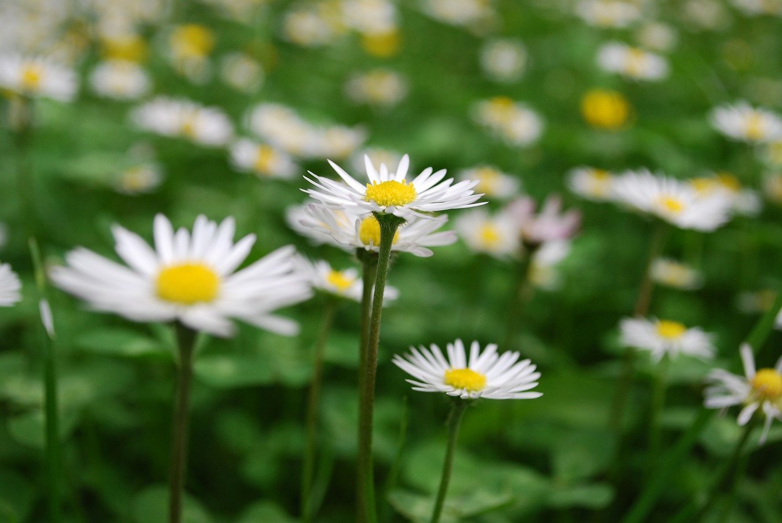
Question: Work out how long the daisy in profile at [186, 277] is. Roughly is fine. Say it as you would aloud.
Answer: Three centimetres

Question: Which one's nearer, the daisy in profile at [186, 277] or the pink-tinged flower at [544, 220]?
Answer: The daisy in profile

